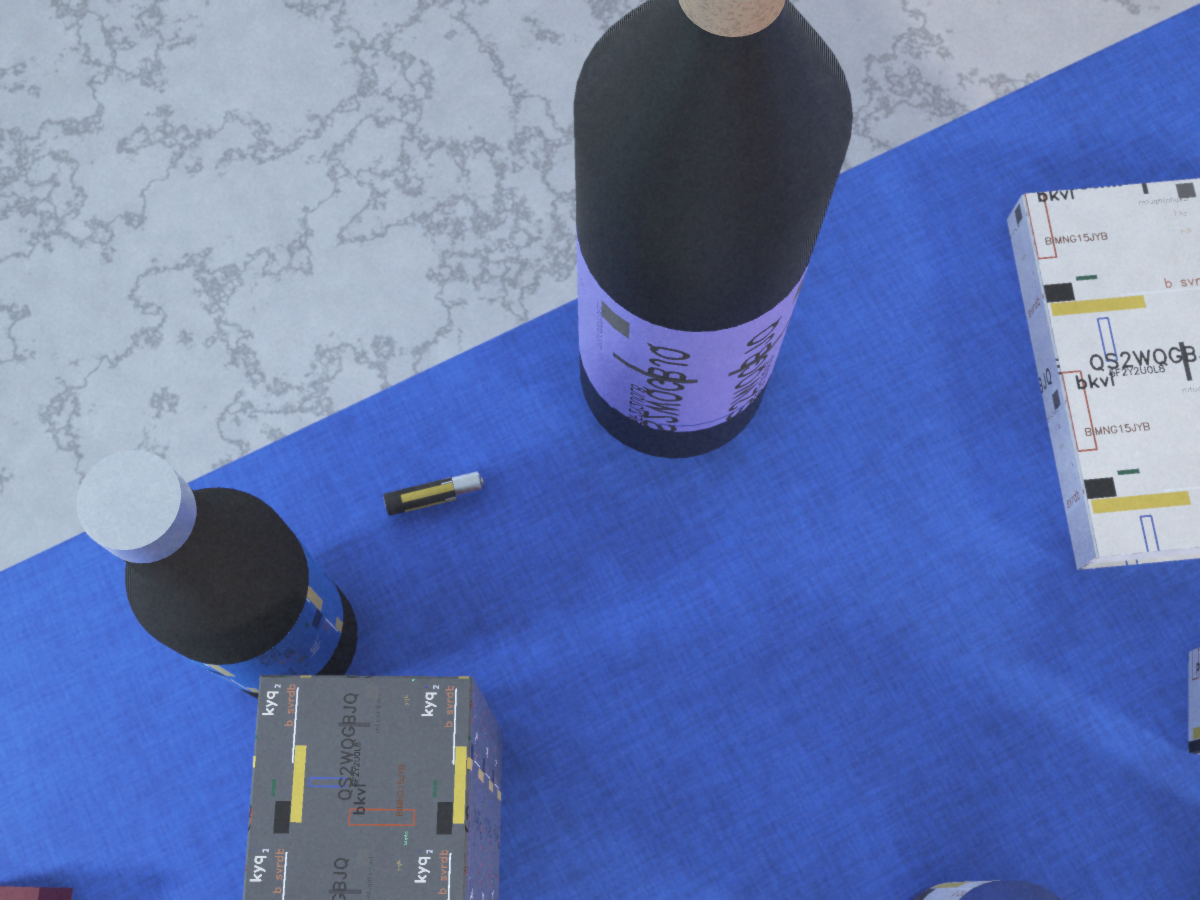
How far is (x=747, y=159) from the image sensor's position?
0.42 m

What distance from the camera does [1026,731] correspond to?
2.046ft

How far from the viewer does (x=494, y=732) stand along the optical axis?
1.870 feet

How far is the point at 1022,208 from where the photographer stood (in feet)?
2.21

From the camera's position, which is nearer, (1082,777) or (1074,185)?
(1082,777)

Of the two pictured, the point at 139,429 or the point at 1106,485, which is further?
the point at 139,429

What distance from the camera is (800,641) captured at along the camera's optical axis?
0.64 m

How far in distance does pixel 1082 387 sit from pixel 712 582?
0.616 feet

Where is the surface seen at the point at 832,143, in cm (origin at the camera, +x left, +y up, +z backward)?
(-7.1, 9.4, -43.7)

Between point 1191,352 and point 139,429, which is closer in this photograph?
point 1191,352

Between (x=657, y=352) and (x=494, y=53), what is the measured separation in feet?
3.92

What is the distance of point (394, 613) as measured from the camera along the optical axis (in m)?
0.64

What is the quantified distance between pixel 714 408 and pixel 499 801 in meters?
0.19

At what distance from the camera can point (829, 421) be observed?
665 millimetres

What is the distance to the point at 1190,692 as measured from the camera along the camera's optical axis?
0.63 meters

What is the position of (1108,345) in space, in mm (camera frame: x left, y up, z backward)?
(-230, 47, -649)

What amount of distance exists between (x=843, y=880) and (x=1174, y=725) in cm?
16.1

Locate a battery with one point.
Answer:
(433,493)
